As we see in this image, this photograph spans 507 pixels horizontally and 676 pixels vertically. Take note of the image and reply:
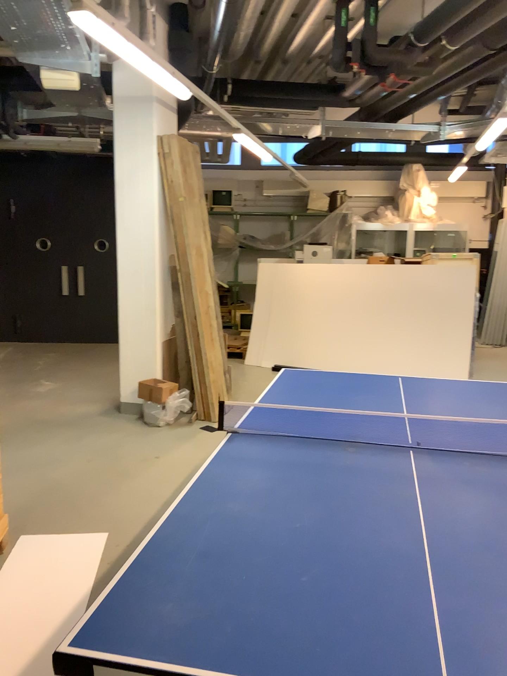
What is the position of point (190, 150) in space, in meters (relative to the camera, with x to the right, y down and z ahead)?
(-0.55, -1.58, 4.94)

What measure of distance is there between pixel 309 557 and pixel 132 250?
3.88 m

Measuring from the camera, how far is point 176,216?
489 centimetres

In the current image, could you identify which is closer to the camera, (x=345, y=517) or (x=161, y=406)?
(x=345, y=517)

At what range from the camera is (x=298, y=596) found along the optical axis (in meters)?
1.28

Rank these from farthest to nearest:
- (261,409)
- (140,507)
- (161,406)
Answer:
(161,406)
(140,507)
(261,409)

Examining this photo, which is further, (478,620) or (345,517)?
(345,517)

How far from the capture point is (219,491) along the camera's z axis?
6.06 feet

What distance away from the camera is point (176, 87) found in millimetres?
4105

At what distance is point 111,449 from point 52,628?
211 centimetres

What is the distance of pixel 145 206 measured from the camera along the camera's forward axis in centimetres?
484

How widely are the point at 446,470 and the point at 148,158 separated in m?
3.79

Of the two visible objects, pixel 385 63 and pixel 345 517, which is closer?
pixel 345 517

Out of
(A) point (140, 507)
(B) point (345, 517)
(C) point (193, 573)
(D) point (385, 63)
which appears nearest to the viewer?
(C) point (193, 573)

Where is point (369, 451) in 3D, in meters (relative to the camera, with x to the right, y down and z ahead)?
(0.46, 0.47, 2.21)

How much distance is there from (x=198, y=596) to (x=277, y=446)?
100cm

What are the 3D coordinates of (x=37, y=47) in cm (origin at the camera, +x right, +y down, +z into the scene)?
(-143, -187, 372)

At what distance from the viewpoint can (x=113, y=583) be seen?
1366 mm

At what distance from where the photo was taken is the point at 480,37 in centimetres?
374

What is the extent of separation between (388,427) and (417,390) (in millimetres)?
882

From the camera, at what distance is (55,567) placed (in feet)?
8.82

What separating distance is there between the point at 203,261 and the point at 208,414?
1333 mm

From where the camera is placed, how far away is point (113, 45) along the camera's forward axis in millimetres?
3170
